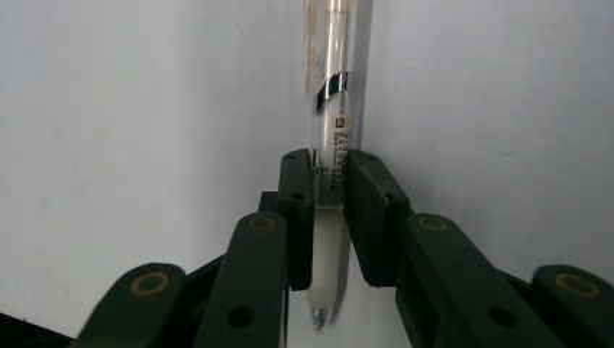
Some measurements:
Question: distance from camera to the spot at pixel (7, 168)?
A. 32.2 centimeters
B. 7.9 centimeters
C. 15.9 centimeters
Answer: C. 15.9 centimeters

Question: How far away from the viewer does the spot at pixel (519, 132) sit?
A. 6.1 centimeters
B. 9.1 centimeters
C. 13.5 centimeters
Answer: B. 9.1 centimeters

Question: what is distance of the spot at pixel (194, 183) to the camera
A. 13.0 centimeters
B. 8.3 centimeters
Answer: A. 13.0 centimeters

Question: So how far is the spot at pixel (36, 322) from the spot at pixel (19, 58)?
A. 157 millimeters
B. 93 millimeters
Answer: A. 157 millimeters

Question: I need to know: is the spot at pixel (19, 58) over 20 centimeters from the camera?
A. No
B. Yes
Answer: A. No

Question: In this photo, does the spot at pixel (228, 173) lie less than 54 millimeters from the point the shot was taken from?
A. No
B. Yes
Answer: A. No

